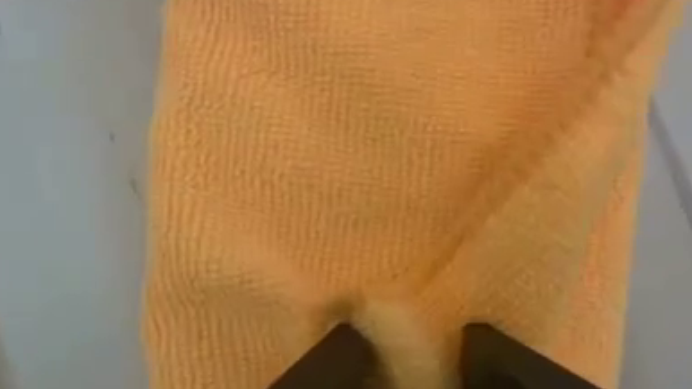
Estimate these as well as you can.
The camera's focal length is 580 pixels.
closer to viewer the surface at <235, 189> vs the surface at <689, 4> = The surface at <235, 189>
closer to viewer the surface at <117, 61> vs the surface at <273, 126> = The surface at <273, 126>
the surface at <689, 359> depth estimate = 130 millimetres
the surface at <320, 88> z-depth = 124 millimetres
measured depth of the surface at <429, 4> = 129 millimetres
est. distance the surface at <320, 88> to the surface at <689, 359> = 104 millimetres
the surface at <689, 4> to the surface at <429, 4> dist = 66 millimetres
